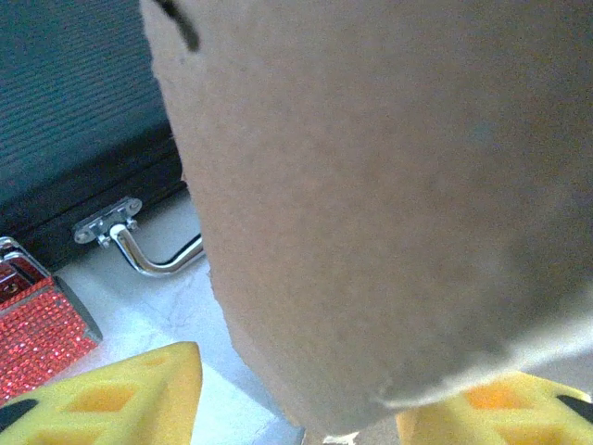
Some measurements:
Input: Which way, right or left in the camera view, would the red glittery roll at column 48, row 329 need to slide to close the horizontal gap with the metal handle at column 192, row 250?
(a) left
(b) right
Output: (b) right
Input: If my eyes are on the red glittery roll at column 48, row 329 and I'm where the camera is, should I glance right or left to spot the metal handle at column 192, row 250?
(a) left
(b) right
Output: (b) right
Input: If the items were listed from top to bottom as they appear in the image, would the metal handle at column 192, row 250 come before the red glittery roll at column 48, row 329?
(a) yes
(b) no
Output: (a) yes
